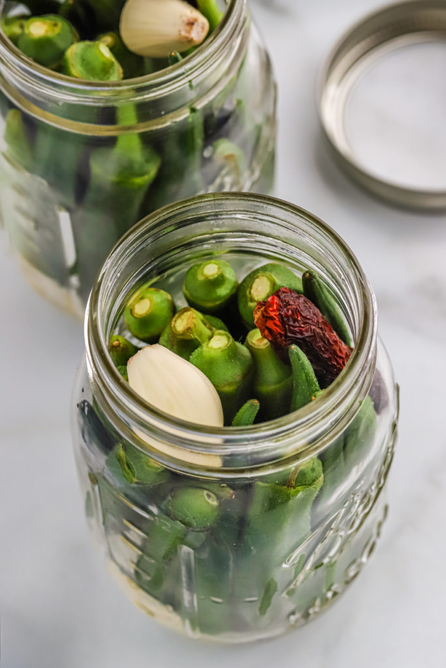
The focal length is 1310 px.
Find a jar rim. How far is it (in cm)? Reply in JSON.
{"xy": [265, 433], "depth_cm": 29.9}
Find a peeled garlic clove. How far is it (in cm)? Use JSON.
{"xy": [174, 386], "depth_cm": 32.6}
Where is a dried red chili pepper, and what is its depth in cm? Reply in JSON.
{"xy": [302, 332], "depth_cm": 33.3}
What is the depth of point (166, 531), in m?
0.338
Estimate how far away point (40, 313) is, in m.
0.461
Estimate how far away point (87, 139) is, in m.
0.374
